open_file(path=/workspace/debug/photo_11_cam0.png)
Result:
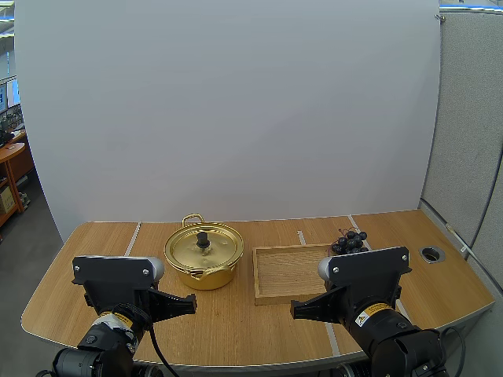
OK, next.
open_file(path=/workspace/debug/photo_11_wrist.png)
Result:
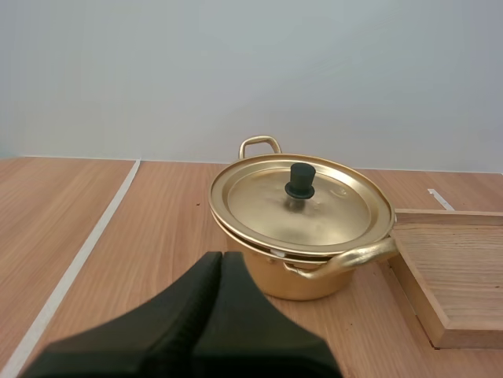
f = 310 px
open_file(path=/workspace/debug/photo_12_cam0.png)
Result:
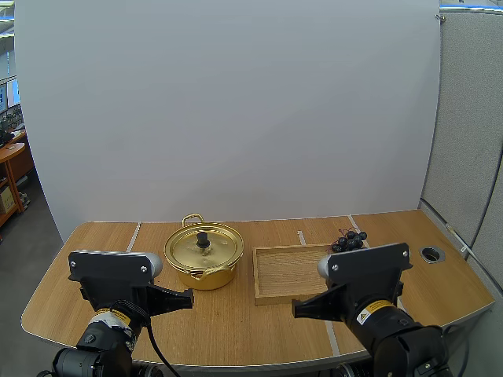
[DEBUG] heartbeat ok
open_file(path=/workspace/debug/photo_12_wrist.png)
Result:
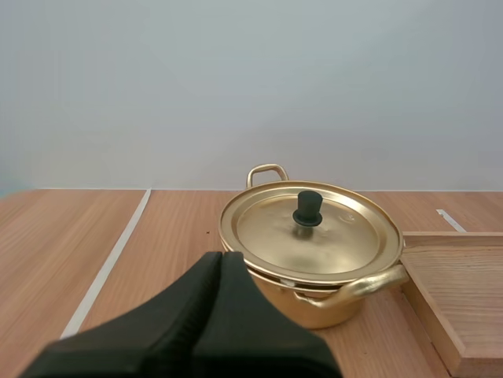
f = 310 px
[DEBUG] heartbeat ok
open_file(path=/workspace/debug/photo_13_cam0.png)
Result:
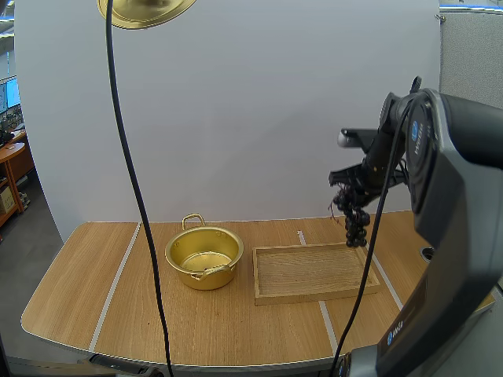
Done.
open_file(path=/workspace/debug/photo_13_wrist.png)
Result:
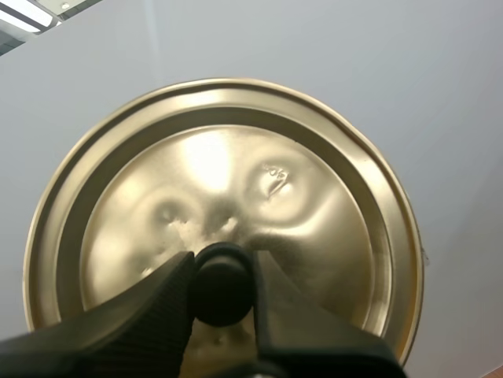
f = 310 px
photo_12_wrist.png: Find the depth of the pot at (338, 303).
The pot at (338, 303) sits 0.217 m from the camera.
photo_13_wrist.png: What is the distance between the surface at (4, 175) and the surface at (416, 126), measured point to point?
From the surface at (4, 175) to the surface at (416, 126) it is 0.564 m.
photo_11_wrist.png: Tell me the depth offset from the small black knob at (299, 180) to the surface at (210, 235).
The extra depth of the surface at (210, 235) over the small black knob at (299, 180) is 0.072 m.
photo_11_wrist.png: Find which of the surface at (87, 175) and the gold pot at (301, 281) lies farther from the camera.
For the surface at (87, 175) versus the gold pot at (301, 281), the deeper object is the surface at (87, 175).
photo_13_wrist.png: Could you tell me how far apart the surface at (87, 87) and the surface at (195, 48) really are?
The estimated distance from the surface at (195, 48) to the surface at (87, 87) is 0.151 m.
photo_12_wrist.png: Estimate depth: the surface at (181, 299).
From the lens, the surface at (181, 299) is about 0.077 m away.
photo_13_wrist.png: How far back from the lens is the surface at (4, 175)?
In camera coordinates, the surface at (4, 175) has a depth of 0.415 m.
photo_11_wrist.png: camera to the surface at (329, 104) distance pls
Seen from the camera, the surface at (329, 104) lies at a depth of 0.451 m.
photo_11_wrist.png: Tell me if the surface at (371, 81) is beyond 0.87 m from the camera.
No.
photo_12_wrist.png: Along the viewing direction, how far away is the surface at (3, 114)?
The estimated depth of the surface at (3, 114) from the camera is 0.438 m.
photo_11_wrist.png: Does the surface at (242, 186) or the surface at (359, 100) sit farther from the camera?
Checking the surface at (242, 186) against the surface at (359, 100), the farther from the camera turns out to be the surface at (359, 100).
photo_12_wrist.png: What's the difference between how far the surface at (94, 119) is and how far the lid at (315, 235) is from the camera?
The difference in camera distance, the surface at (94, 119) minus the lid at (315, 235), is 0.172 m.
